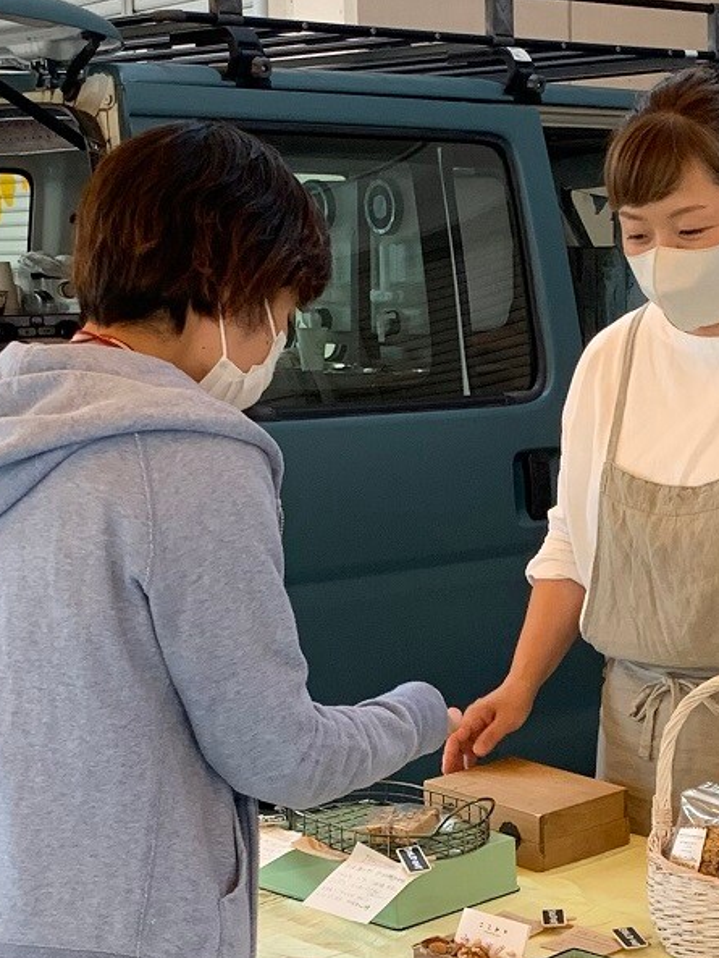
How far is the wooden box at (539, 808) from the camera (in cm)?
267.6
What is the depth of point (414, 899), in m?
2.48
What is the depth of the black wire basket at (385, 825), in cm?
260.2
